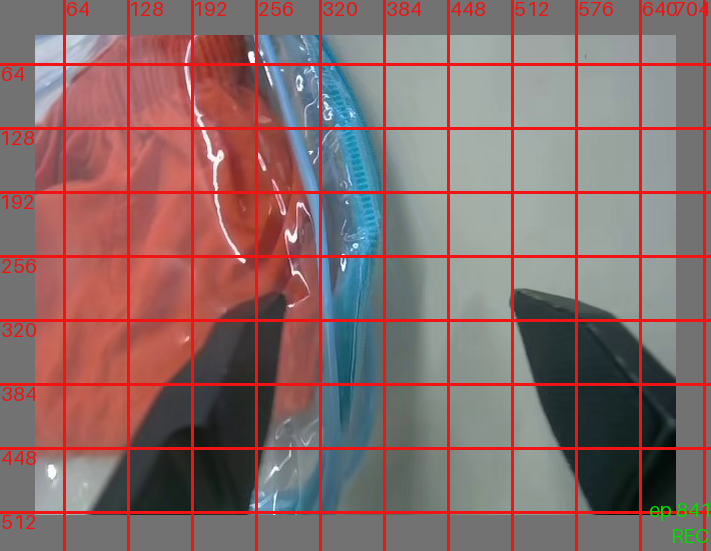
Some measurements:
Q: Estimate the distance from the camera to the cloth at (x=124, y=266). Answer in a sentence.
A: It's 150 millimeters away.
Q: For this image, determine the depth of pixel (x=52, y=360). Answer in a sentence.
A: It's 149 millimeters away.
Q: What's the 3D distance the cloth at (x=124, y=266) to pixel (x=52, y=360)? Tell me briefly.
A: Estimated: 46 millimeters.
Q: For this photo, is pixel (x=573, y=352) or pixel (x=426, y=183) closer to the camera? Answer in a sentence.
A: The closer one is pixel (x=573, y=352).
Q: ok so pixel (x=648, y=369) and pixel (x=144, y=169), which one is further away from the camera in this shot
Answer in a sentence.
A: My answer is pixel (x=144, y=169).
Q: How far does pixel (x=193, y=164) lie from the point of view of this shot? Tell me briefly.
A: Somewhere near 145 millimeters.
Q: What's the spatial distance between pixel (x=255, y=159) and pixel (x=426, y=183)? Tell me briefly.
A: roughly 63 millimeters
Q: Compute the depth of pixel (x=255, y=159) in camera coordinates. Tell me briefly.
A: Around 139 millimeters.
